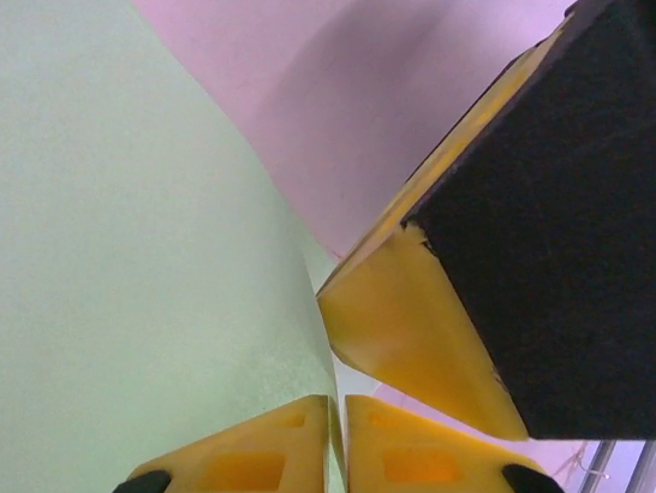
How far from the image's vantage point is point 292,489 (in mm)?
59

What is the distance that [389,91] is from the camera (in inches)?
5.86

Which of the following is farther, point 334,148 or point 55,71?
point 334,148

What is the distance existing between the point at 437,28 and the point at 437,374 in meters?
0.130

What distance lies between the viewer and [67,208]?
0.104m

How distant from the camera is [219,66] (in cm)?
12.2

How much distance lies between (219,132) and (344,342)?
65 millimetres

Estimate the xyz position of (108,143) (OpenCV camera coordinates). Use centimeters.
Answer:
(-5.1, -2.4, 10.9)

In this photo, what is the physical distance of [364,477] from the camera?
0.202ft

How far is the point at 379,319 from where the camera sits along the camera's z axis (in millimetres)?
77

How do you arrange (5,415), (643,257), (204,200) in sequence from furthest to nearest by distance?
(204,200) > (5,415) > (643,257)

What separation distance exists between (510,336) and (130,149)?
93 mm

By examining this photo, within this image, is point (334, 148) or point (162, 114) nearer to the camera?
point (162, 114)

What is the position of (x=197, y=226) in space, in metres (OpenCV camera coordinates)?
(-0.033, -0.005, 0.118)

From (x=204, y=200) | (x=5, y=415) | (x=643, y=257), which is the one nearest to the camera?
(x=643, y=257)

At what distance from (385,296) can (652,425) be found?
39 millimetres

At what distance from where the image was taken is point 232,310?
4.81 inches

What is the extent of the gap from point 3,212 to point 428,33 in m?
0.134

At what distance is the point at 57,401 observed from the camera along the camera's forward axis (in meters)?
0.103

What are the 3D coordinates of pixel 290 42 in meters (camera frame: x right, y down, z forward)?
(-0.011, -0.057, 0.132)

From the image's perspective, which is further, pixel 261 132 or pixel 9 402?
pixel 261 132

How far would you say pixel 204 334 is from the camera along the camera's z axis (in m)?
0.119

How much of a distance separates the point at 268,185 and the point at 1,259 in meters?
0.063
